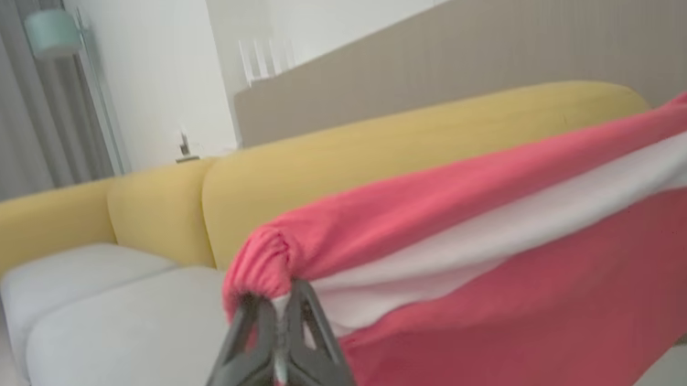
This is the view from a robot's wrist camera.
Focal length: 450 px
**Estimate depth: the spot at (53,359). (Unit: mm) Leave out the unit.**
795

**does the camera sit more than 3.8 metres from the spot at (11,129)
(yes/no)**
No

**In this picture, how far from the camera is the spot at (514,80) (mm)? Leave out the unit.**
955

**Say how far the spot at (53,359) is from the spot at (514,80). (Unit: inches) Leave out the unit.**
42.2

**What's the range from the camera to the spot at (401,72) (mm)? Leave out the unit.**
1143

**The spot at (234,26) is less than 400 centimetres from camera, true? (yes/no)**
Yes

